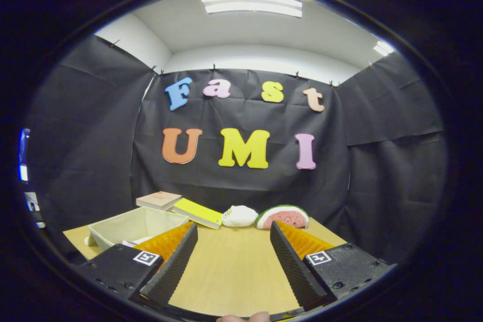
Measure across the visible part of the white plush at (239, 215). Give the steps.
Real span ≈ 19.5 cm
Edge pixels: (221, 217), (258, 215)
Span in the image = √((258 - 221)² + (217 - 215)²) = 37 px
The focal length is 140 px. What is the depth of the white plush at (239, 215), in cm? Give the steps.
Distance from the camera = focal length · real span / span in the image = 140 · 19.5 / 37 = 73.8 cm
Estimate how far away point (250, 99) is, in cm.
107.2
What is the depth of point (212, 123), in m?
1.070
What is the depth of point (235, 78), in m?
1.092
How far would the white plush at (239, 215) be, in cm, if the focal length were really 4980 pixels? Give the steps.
Distance from the camera = focal length · real span / span in the image = 4980 · 19.5 / 37 = 2624.6 cm
